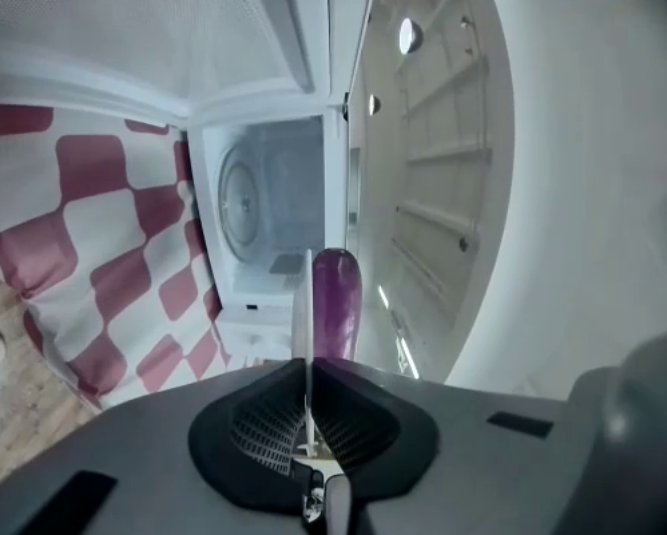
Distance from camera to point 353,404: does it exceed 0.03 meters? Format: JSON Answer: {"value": true}
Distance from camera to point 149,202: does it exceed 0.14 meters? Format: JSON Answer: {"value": true}
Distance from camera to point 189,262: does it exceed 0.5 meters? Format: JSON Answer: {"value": false}
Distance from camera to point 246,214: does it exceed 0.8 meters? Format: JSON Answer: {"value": false}
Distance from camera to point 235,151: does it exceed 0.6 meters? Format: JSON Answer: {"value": false}
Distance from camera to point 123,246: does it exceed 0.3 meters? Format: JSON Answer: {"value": false}
